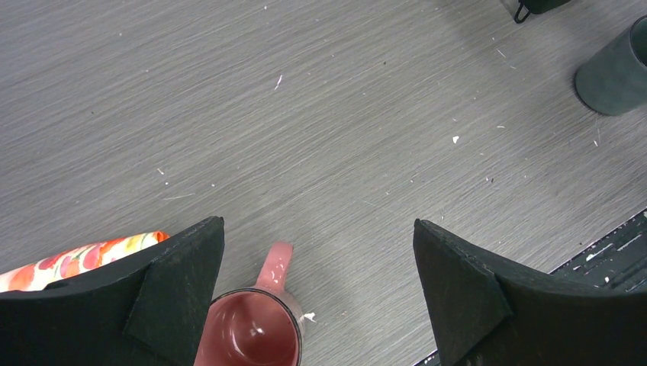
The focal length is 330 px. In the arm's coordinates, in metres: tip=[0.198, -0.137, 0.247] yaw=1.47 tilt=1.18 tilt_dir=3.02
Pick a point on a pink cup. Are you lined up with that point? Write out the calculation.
Pink cup: pixel (252, 335)
Where the gripper would land if it went straight down: (315, 263)
Error right in the picture ≈ -0.066 m
Error up in the picture ≈ -0.074 m
Picture right, in the arm's axes = (cos(yaw), sin(yaw)) = (cos(1.47), sin(1.47)) = (0.101, 0.995)
Picture up, in the arm's axes = (-sin(yaw), cos(yaw)) = (-0.995, 0.101)
Move = error right × picture right + error up × picture up = -0.066 × (0.101, 0.995) + (-0.074) × (-0.995, 0.101) = (0.067, -0.073) m
Target = tip + move = (0.198, -0.137) + (0.067, -0.073) = (0.265, -0.210) m
Length of the move = √(0.067² + (-0.073)²) = 0.099 m
Lined up (within 0.02 m)? 0.099 ≥ 0.02, so no
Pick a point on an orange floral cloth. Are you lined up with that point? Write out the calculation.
Orange floral cloth: pixel (77, 261)
Where the gripper would land if it went straight down: (315, 263)
Error right in the picture ≈ -0.239 m
Error up in the picture ≈ -0.001 m
Picture right, in the arm's axes = (cos(yaw), sin(yaw)) = (cos(1.47), sin(1.47)) = (0.101, 0.995)
Picture up, in the arm's axes = (-sin(yaw), cos(yaw)) = (-0.995, 0.101)
Move = error right × picture right + error up × picture up = -0.239 × (0.101, 0.995) + (-0.001) × (-0.995, 0.101) = (-0.023, -0.238) m
Target = tip + move = (0.198, -0.137) + (-0.023, -0.238) = (0.175, -0.375) m
Length of the move = √((-0.023)² + (-0.238)²) = 0.239 m
Lined up (within 0.02 m)? 0.239 ≥ 0.02, so no
